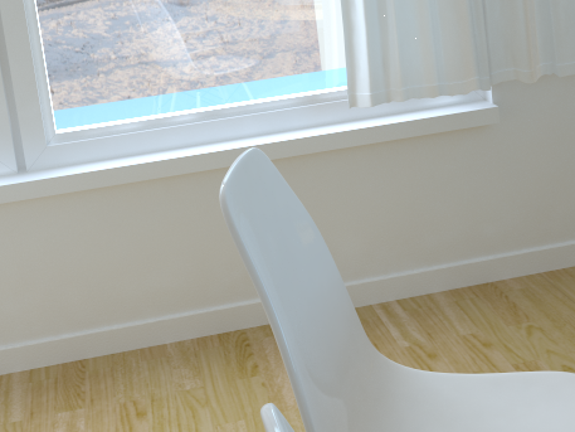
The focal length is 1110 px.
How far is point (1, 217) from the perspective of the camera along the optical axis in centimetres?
310

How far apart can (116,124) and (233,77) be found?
36 cm

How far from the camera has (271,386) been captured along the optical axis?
2.93 metres

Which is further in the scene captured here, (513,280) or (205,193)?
(513,280)

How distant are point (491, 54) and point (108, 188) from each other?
114cm

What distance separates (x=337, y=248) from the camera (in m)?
3.30

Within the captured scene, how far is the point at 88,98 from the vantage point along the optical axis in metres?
3.14

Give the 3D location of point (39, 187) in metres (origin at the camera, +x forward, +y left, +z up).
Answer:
(3.04, 0.67, 0.08)

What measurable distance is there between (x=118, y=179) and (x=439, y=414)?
1.57 metres

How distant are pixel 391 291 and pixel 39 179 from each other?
1078 mm

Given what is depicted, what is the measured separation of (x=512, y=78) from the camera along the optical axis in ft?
10.3

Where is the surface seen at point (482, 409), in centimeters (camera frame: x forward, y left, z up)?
(172, -29, -29)

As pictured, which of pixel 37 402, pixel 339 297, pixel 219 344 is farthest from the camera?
pixel 219 344

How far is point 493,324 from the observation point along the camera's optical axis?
3.11m

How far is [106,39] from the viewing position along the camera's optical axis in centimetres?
310

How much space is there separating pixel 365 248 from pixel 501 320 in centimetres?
45

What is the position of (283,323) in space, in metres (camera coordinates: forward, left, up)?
(1.52, 0.00, -0.14)

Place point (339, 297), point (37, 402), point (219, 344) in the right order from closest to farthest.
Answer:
point (339, 297) → point (37, 402) → point (219, 344)

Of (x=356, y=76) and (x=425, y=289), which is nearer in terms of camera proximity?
(x=356, y=76)

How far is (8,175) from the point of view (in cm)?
312

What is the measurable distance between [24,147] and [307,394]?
184 cm

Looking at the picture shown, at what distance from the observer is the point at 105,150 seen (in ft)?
10.4

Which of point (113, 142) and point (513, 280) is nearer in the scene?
point (113, 142)
